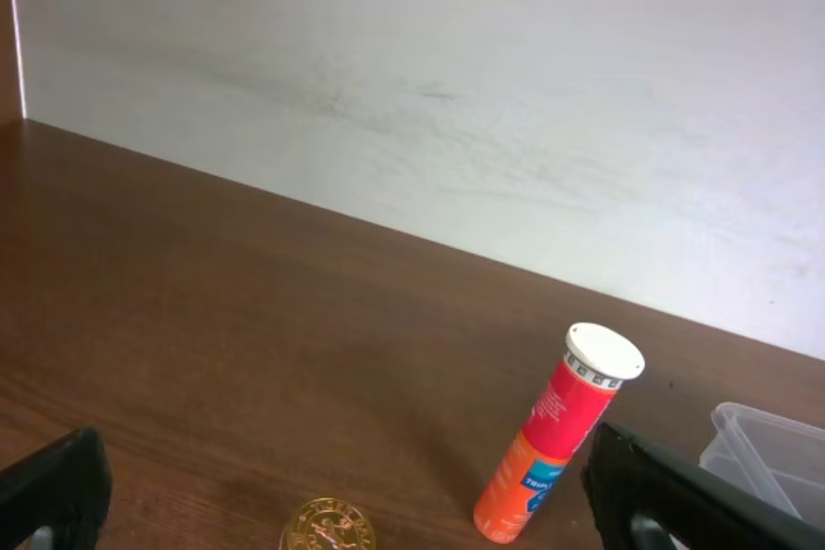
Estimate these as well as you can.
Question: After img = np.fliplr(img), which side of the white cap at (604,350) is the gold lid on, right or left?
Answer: Right.

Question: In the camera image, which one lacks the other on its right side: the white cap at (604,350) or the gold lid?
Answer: The white cap.

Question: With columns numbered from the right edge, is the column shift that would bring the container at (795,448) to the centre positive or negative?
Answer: Positive.

